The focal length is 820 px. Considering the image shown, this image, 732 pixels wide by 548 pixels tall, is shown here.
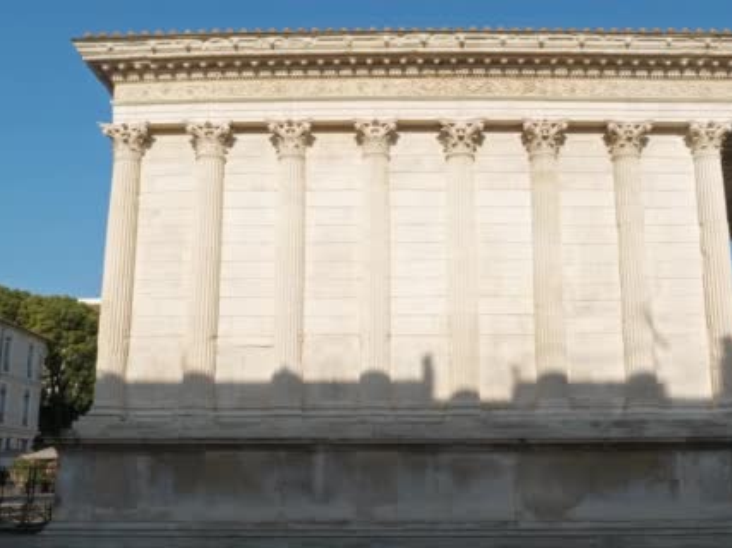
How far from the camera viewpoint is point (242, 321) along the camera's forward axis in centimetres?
2111

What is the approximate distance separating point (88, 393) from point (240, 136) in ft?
154

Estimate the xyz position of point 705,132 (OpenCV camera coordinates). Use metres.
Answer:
(9.12, -3.80, 21.68)

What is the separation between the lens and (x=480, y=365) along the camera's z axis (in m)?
20.5

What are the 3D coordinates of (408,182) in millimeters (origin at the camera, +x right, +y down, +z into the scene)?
(1151, -2457, 21925)

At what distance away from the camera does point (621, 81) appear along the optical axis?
72.4 ft

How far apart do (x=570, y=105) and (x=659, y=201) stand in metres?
3.51

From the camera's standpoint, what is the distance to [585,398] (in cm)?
2027

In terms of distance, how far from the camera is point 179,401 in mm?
20586

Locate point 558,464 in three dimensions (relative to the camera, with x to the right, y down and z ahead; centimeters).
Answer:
(458, 456, 1938)

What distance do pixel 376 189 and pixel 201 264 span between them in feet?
16.1

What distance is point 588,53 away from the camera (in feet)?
71.0

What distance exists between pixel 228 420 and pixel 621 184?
38.9 ft

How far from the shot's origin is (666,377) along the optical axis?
20.4 m

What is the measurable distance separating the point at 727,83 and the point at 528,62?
553 centimetres

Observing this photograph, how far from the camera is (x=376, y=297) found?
20.7 meters

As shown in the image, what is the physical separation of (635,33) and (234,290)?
1260 cm

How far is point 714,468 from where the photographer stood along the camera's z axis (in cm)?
1927
